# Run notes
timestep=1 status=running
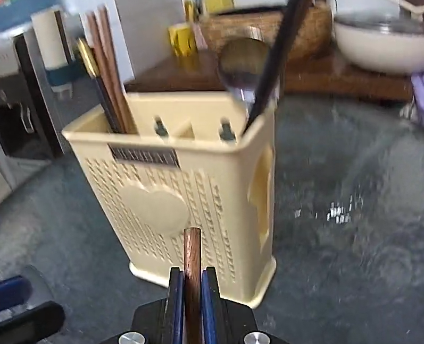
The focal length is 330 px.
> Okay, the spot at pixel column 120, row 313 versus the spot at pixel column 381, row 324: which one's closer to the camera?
spot at pixel column 381, row 324
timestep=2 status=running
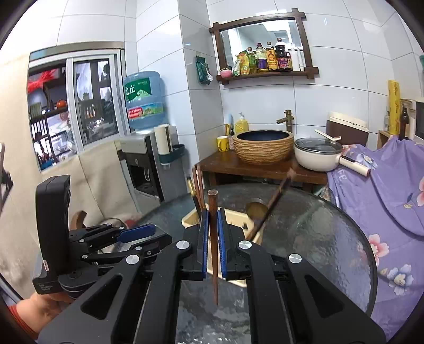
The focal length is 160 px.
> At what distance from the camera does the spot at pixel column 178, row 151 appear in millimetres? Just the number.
1009
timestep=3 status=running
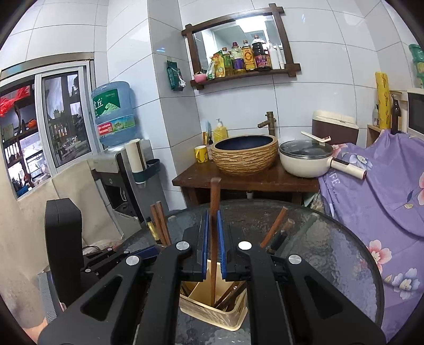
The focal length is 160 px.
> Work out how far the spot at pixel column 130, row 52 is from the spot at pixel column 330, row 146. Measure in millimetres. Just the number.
1316
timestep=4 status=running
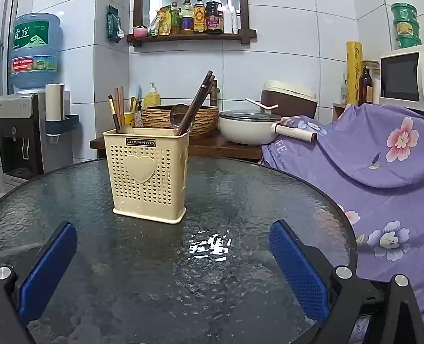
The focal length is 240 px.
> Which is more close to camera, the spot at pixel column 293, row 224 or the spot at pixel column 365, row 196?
spot at pixel column 293, row 224
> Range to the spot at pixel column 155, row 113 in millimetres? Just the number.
1014
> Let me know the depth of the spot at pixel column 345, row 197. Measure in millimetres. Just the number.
725
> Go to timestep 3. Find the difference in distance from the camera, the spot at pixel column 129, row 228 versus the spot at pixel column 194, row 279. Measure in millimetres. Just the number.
943
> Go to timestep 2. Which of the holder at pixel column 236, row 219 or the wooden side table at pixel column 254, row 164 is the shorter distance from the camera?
holder
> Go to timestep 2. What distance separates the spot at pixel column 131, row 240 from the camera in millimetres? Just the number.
189
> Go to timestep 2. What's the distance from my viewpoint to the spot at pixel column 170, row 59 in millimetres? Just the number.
891
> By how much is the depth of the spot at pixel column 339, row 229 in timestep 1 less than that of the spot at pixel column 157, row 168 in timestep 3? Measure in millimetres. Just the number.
623
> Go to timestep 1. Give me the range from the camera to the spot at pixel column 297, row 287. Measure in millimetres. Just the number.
265
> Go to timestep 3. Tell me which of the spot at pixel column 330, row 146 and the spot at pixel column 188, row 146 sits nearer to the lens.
spot at pixel column 330, row 146
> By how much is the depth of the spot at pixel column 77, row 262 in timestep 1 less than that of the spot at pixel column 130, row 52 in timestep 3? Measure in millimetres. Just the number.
441
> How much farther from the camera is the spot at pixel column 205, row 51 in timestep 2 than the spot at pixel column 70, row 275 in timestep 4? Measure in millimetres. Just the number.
750
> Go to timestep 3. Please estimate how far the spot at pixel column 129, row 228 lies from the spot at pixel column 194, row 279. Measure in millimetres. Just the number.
1161
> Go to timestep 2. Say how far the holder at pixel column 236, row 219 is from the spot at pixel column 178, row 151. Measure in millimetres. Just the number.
780
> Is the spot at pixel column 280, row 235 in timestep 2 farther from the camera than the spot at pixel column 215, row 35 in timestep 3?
No.
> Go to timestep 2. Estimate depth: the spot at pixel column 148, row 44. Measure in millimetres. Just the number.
923
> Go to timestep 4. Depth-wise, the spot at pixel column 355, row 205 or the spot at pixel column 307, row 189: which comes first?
spot at pixel column 307, row 189
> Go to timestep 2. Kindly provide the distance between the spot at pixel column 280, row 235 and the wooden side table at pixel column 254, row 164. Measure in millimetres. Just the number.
545
